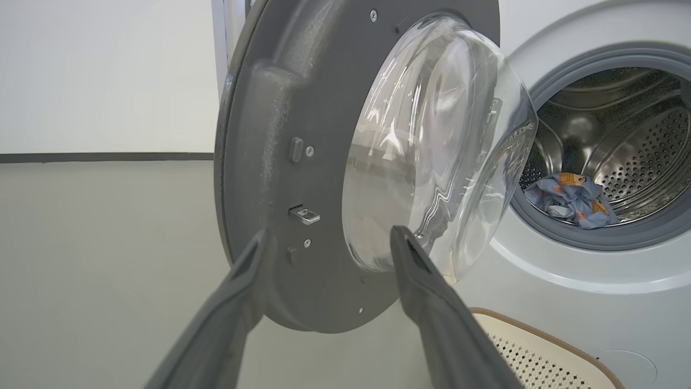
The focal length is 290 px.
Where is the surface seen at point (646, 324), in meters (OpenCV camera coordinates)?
(0.500, 0.217, 0.463)

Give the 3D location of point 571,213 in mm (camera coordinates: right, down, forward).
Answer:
(426, 36, 541)

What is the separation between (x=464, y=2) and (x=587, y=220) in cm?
48.6

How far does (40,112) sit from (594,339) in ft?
6.198

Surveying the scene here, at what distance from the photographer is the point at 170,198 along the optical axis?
1001 mm

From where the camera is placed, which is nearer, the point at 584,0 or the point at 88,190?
the point at 584,0

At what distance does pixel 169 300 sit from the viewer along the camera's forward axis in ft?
2.067

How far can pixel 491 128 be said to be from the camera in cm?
26.5

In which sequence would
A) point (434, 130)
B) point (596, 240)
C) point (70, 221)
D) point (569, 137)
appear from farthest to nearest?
point (70, 221) → point (569, 137) → point (596, 240) → point (434, 130)

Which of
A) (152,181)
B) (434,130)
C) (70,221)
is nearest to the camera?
(434,130)

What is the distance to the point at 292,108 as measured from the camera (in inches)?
6.06

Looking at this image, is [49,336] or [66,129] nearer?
[49,336]

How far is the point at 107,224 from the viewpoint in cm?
83.1

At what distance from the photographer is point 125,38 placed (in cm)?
108.6

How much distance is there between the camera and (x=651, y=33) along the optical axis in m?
0.351

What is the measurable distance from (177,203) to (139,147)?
0.513m

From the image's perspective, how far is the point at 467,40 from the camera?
234 millimetres

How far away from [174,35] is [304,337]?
1.246m

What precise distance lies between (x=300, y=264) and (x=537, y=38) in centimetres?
47.0

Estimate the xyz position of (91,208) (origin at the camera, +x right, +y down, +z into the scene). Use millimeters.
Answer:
(-817, 46, 897)

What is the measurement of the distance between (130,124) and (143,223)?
61.8 cm

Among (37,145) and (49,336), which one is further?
(37,145)

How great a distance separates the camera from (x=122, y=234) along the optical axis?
80.1cm
